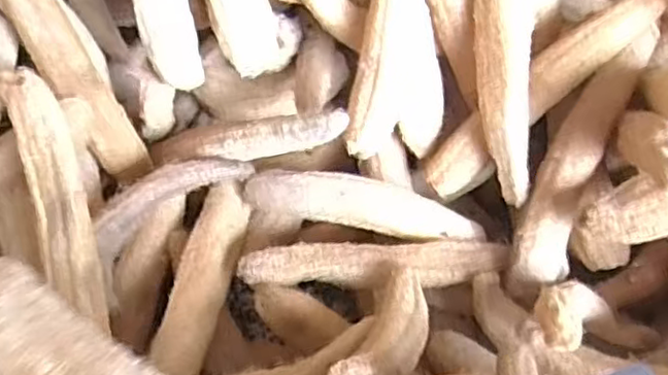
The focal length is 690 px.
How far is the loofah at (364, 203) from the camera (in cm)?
91.7
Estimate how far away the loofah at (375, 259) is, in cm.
87.2
